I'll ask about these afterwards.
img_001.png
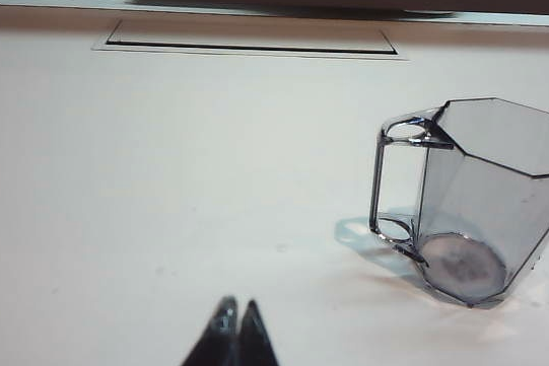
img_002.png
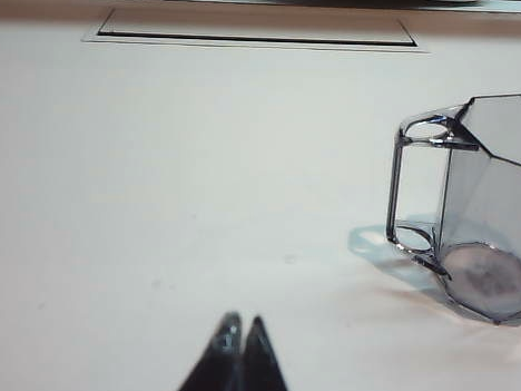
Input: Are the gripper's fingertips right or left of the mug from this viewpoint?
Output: left
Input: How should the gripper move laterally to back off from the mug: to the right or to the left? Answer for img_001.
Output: left
